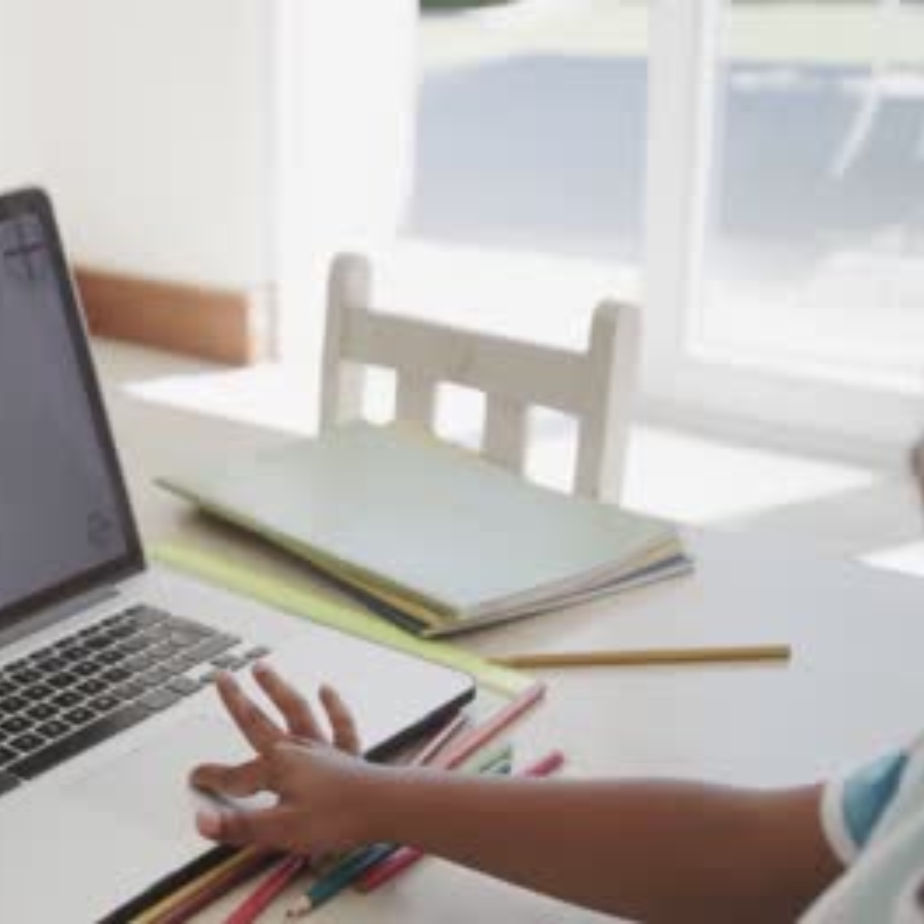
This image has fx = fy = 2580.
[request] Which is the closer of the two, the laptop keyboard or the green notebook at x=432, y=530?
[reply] the laptop keyboard
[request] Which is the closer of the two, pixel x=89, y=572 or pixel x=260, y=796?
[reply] pixel x=260, y=796
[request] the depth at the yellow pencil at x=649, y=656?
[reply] 1.40 m
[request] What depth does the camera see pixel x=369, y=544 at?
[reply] 1.53 m
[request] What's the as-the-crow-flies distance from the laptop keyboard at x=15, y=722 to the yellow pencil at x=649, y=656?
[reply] 0.35 m
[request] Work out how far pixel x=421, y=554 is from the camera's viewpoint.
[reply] 1.51 m
